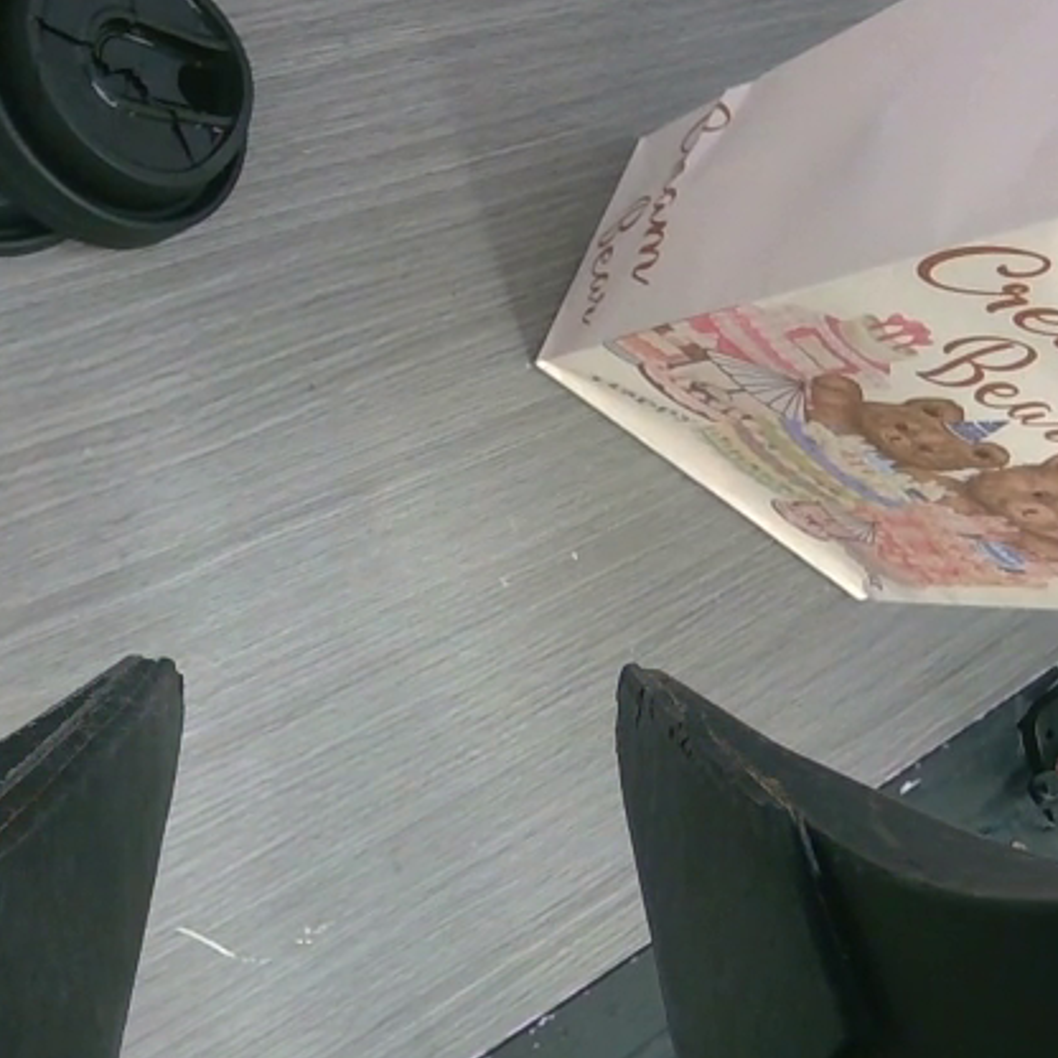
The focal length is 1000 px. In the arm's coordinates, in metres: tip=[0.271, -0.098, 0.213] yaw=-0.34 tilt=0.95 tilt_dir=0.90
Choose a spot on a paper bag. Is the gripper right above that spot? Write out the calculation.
Paper bag: at (904, 296)
Spot straight below the gripper: (142, 610)
Offset right in the image: about 0.162 m
Offset up in the image: about 0.086 m
Image right, in the arm's axes = (cos(yaw), sin(yaw)) = (cos(-0.34), sin(-0.34)) = (0.943, -0.333)
Image up, in the arm's axes = (-sin(yaw), cos(yaw)) = (0.333, 0.943)
Move = offset right * image right + offset up * image up = 0.162 * (0.943, -0.333) + 0.086 * (0.333, 0.943) = (0.181, 0.027) m
New position = tip + move = (0.271, -0.098) + (0.181, 0.027) = (0.452, -0.071) m
Length of the move = sqrt(0.181^2 + 0.027^2) = 0.183 m
Lined up (within 0.02 m)? 0.183 >= 0.02, so no
